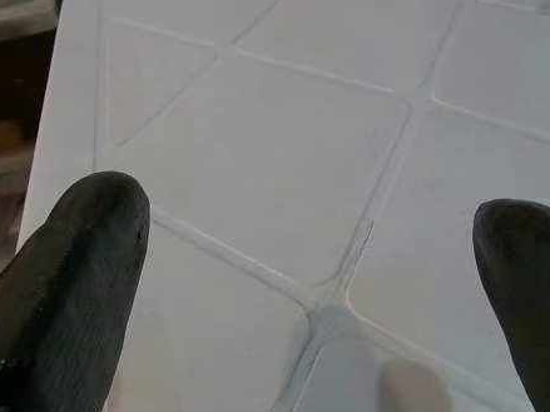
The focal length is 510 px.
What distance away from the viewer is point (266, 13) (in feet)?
0.948

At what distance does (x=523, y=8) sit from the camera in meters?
0.260

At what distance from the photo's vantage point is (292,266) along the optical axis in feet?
0.519

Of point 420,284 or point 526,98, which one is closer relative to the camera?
point 420,284

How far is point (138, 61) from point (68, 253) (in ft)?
0.707

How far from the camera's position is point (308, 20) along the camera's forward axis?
10.87 inches

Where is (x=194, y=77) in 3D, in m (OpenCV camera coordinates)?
(-0.039, -0.063, 0.247)

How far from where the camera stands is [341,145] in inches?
7.76

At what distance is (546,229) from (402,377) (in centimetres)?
6.3

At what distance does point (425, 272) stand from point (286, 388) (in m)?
0.053

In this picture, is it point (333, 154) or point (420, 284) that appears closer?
point (420, 284)

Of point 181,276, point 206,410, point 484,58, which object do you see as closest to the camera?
point 206,410

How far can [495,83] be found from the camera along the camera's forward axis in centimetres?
21.5

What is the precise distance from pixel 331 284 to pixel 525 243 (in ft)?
0.240

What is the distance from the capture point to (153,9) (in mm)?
313

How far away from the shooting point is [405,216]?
168 mm

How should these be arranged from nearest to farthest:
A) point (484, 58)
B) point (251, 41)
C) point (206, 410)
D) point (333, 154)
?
point (206, 410) → point (333, 154) → point (484, 58) → point (251, 41)

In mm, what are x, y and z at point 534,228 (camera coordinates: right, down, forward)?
(43, 4, 84)

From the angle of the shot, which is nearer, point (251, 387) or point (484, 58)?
point (251, 387)

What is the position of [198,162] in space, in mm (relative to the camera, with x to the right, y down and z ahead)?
(-30, -17, 200)

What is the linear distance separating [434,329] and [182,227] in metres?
0.087

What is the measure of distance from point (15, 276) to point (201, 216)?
111 millimetres

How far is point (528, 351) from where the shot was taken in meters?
0.082
